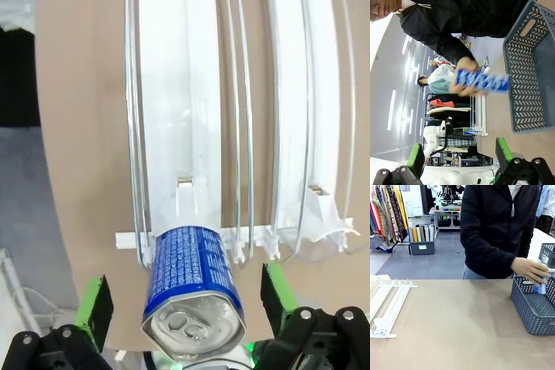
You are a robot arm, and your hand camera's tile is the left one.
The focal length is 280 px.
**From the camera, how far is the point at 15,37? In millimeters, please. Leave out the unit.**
617

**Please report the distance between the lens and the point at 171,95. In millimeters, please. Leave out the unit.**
227

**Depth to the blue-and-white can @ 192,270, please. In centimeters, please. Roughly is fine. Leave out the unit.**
14

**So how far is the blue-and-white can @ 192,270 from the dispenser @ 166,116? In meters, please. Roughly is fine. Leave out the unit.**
0.14

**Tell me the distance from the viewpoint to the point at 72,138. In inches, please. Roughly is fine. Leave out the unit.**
9

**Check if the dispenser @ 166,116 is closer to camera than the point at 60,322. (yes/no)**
yes

